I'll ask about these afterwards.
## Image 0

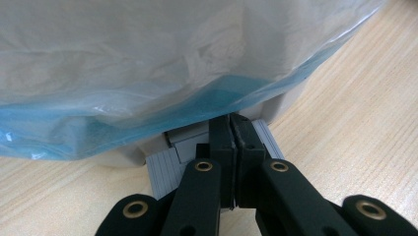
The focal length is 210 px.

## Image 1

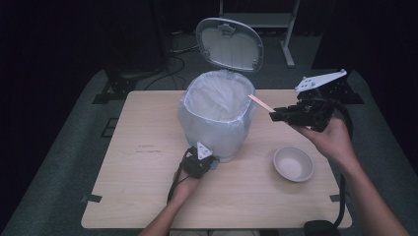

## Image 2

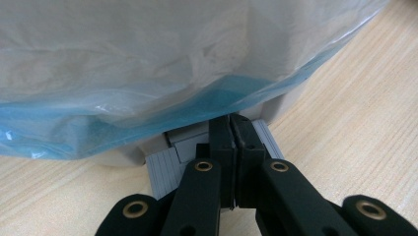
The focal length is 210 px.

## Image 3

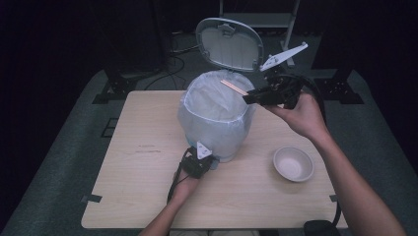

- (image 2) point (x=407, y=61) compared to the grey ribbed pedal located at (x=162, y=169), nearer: The grey ribbed pedal located at (x=162, y=169).
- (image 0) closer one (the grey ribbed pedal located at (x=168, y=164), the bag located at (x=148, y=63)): The bag.
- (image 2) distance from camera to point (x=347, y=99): 14 cm.
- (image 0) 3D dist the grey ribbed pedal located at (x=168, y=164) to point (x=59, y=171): 7 cm.
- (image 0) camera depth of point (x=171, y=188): 9 cm.
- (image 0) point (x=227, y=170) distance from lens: 8 cm.
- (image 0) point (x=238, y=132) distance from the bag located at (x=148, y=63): 5 cm.
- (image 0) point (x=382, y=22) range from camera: 18 cm.
